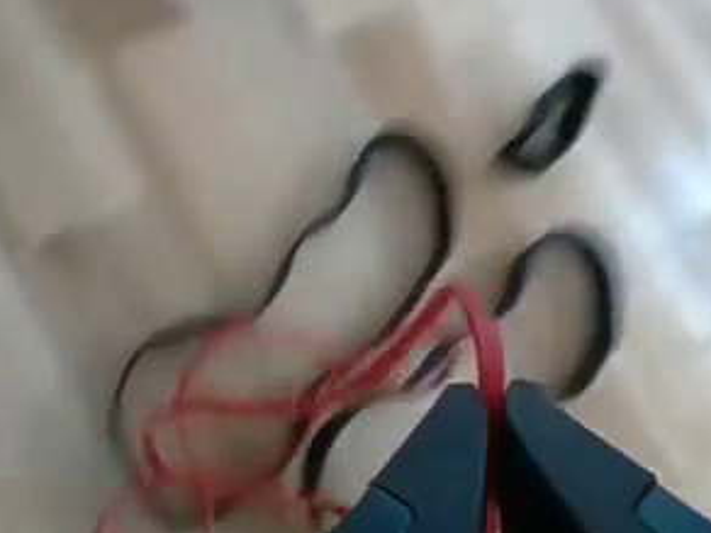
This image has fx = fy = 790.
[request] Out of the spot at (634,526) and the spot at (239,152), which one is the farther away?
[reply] The spot at (239,152)
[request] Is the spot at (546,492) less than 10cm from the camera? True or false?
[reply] True
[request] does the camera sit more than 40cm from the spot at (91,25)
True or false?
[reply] False
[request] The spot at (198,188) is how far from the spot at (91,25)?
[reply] Approximately 6.2cm
